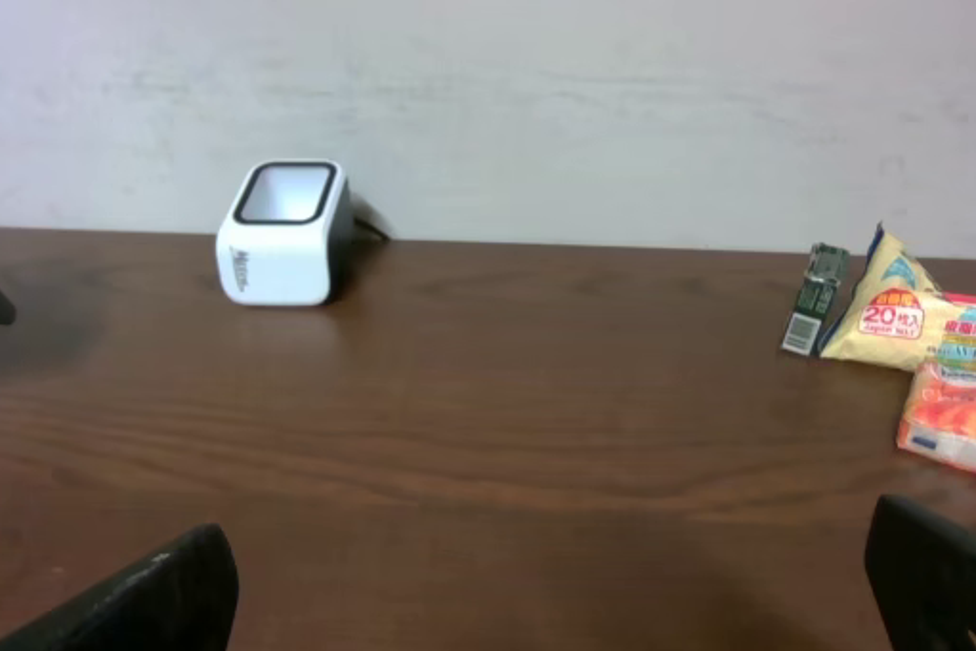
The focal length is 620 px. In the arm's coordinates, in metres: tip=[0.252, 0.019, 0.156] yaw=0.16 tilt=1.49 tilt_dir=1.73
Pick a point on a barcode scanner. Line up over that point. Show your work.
Barcode scanner: pixel (283, 231)
Where the gripper would land: below the picture
Gap right in the picture ~ -0.192 m
Gap up in the picture ~ 0.375 m
Picture right, in the arm's axes = (cos(yaw), sin(yaw)) = (cos(0.16), sin(0.16)) = (0.987, 0.159)
Picture up, in the arm's axes = (-sin(yaw), cos(yaw)) = (-0.159, 0.987)
Move = gap right * picture right + gap up * picture up = -0.192 * (0.987, 0.159) + 0.375 * (-0.159, 0.987) = (-0.249, 0.340) m
Goal = tip + move = (0.252, 0.019) + (-0.249, 0.340) = (0.003, 0.359) m
Length of the move = sqrt((-0.249)**2 + 0.340**2) = 0.421 m
Lined up to begin with (within 0.02 m)? 0.421 >= 0.02, so no
